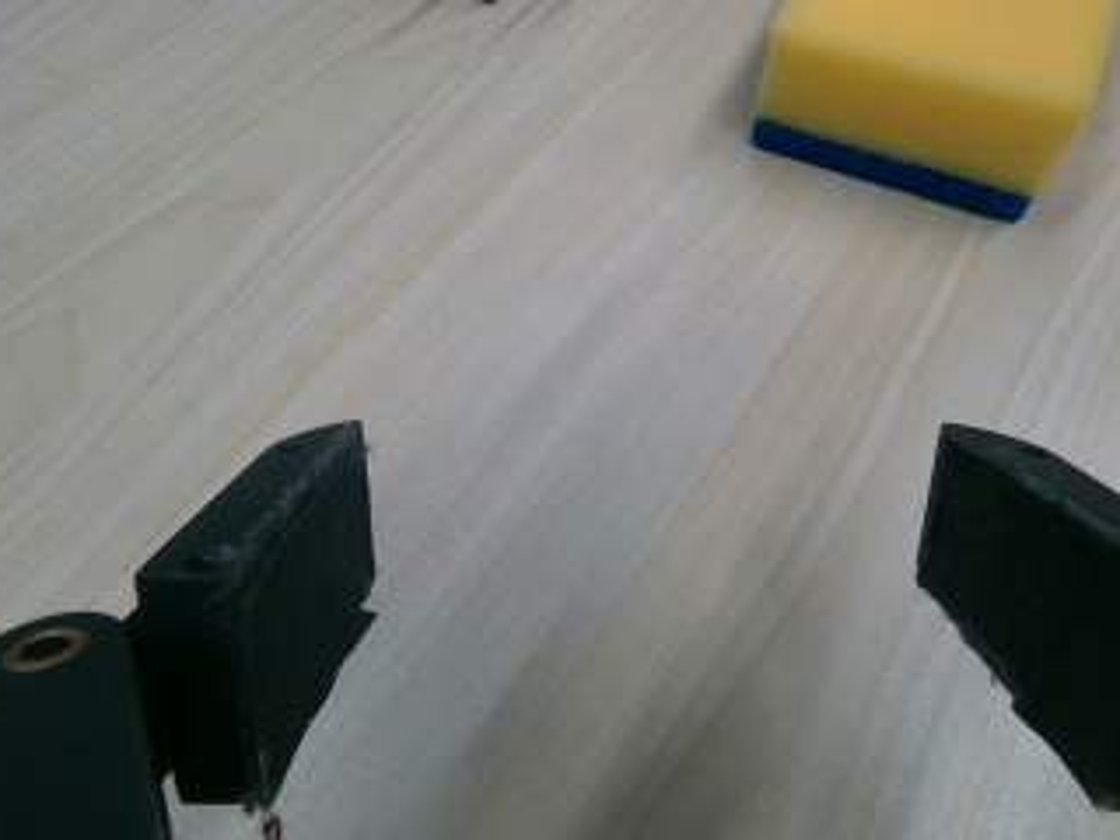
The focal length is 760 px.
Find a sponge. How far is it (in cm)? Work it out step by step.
Location: (939, 92)
Edge pixels: (768, 53), (1087, 117)
Apparent size = √((1087 - 768)² + (117 - 53)²) = 325 px
True size ≈ 6.8 cm
Depth = focal length × true size / apparent size = 760 × 6.8 / 325 = 15.9 cm
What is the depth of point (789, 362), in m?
0.166
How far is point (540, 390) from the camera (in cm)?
16.6
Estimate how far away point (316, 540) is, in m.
0.080
